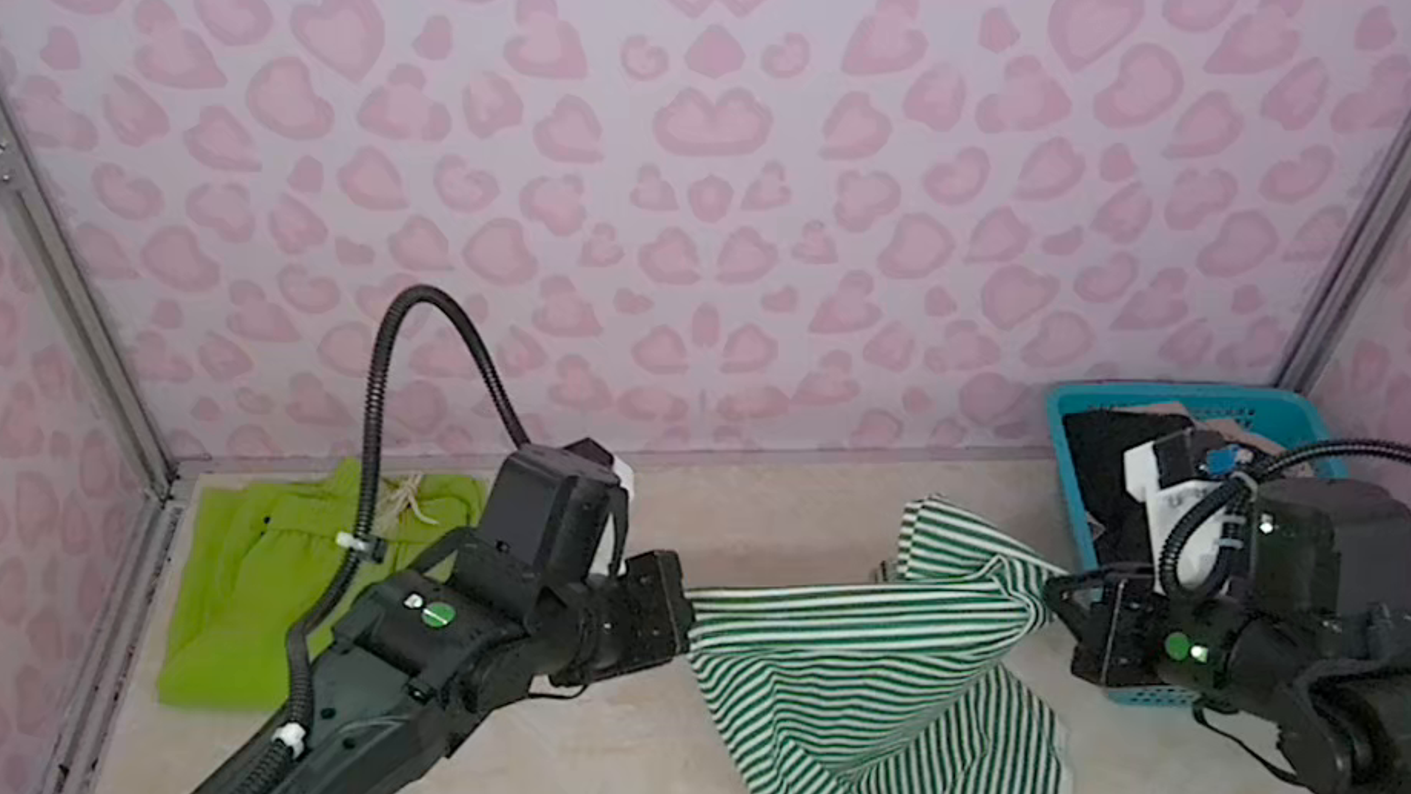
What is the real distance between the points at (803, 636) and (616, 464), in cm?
17.6
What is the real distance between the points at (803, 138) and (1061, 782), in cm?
59.5
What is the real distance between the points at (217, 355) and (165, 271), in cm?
10.1
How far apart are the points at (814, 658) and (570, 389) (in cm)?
48.1
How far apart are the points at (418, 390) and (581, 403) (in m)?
0.169
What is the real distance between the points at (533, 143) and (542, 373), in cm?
25.1
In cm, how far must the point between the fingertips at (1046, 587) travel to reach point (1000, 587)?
2.9
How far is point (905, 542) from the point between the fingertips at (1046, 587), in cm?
10.2
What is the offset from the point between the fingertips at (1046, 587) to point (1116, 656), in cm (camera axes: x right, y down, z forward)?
0.5, 3.7, -10.1
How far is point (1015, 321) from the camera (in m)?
1.141
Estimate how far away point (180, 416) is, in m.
1.218
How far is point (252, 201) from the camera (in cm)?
103.3
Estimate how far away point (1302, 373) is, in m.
1.151
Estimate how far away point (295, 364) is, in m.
1.167
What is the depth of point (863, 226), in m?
1.059
